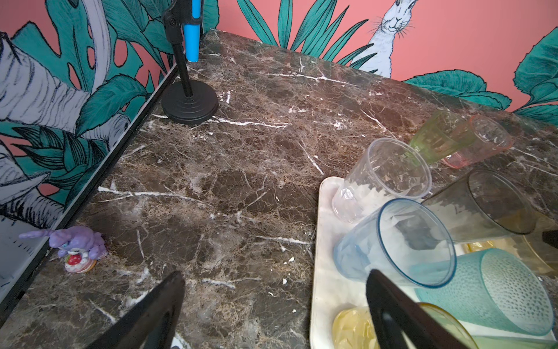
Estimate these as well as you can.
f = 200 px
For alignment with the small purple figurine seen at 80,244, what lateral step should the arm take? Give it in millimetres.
left 228 millimetres
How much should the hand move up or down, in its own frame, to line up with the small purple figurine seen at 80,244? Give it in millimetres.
down 93 millimetres
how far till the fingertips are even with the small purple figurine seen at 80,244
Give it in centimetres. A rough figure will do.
11 centimetres
